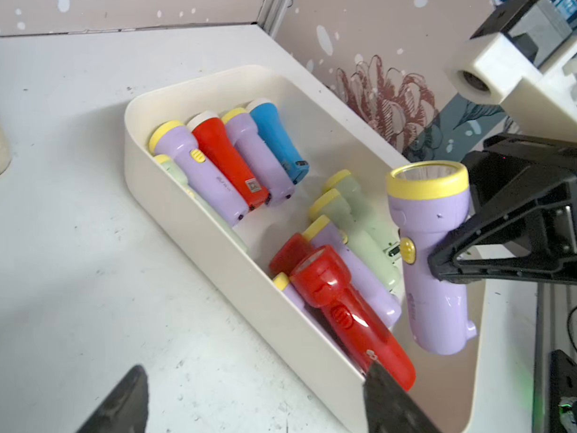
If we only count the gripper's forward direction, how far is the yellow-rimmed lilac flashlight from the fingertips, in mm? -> 100 mm
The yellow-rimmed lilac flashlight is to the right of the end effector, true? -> yes
